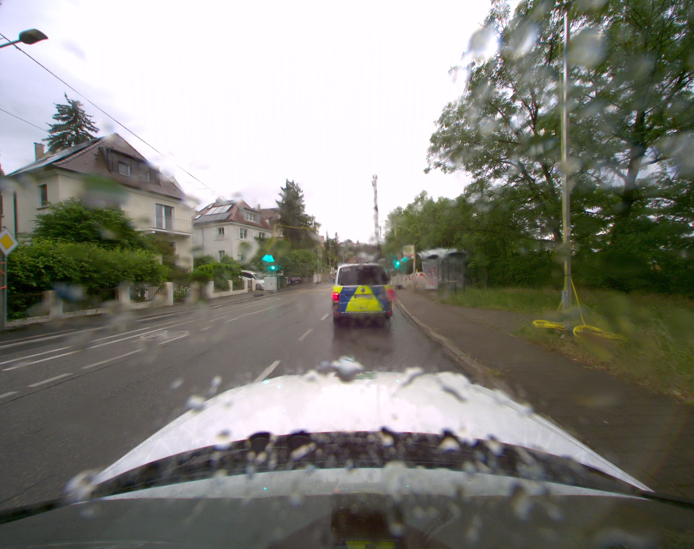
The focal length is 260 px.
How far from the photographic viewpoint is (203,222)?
35371 millimetres

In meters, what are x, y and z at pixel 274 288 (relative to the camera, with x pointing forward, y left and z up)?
(22.37, 6.70, -1.35)

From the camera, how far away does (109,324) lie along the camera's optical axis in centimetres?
828

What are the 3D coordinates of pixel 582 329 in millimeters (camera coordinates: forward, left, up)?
(4031, -3582, -857)

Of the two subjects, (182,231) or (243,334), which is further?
(182,231)

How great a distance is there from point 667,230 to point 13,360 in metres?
17.2

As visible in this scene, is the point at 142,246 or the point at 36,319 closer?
the point at 36,319

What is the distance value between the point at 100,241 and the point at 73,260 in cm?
502

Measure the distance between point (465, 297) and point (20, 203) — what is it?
28617 millimetres

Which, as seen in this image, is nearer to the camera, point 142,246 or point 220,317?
point 220,317

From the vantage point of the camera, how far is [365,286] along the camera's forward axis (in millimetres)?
7681

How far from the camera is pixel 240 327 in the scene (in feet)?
25.7

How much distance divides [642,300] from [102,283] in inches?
783

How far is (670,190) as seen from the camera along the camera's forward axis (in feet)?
36.9

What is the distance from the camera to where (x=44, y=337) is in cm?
657

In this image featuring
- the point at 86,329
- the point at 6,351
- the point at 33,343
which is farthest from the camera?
the point at 86,329

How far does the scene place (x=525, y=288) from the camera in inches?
560

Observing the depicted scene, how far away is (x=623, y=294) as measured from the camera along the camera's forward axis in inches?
404

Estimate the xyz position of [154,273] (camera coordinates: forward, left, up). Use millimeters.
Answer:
(12762, 9702, -26)

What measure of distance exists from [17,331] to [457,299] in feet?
48.3

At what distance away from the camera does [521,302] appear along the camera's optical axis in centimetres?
997

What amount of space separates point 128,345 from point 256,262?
2703cm

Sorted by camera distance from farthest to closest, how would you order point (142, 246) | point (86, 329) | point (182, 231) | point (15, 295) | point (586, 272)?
point (182, 231) > point (142, 246) > point (586, 272) > point (15, 295) > point (86, 329)
